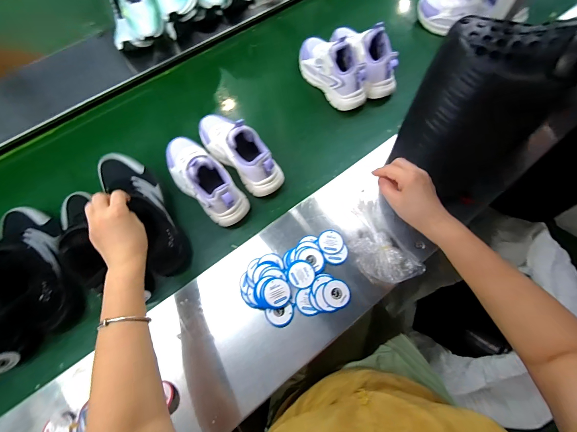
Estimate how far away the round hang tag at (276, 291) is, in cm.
48.1
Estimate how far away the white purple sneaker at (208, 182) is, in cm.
57.6
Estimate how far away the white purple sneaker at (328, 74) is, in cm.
70.1
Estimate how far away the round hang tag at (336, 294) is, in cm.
48.8
